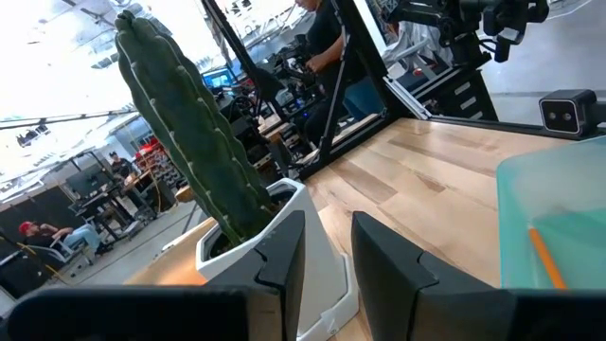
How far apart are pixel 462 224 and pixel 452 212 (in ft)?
0.091

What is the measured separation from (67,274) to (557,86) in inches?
243.76

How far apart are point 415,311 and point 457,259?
29.0 cm

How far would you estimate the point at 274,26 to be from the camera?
4.784 metres

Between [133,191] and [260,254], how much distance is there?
6056 millimetres

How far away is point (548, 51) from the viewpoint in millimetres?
2865

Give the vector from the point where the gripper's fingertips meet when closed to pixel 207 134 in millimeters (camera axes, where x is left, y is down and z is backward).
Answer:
(99, -54, -172)

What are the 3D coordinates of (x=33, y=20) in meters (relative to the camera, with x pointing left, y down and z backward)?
(3.563, -2.004, -3.992)

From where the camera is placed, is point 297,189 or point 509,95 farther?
point 509,95

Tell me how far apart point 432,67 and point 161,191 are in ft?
16.739

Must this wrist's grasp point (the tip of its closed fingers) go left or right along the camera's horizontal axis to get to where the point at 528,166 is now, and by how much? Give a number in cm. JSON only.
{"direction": "right", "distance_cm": 20.2}

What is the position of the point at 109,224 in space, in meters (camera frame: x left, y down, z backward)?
(3.245, 0.859, -5.041)

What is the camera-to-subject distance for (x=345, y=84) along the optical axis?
72.6 centimetres

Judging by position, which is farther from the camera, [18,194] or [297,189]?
[18,194]

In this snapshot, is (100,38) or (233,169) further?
(100,38)

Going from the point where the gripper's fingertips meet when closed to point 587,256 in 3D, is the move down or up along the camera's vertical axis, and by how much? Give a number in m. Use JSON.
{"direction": "down", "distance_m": 0.048}

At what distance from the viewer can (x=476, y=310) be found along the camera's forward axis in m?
0.044

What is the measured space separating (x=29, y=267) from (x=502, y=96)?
5768mm

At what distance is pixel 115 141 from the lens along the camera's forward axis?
5.117 m

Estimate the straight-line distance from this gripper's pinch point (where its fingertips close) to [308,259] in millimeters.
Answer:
193

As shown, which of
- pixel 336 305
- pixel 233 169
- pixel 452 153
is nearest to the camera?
pixel 233 169

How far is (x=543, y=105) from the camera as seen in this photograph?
0.377m

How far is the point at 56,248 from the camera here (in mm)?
4451

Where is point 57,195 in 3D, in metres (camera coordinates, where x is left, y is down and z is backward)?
(3.785, 0.343, -4.633)

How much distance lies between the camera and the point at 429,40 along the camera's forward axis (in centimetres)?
205.4

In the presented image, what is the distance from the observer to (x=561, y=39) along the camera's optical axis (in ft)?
9.673

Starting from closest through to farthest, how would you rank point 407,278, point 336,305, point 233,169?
point 407,278, point 233,169, point 336,305
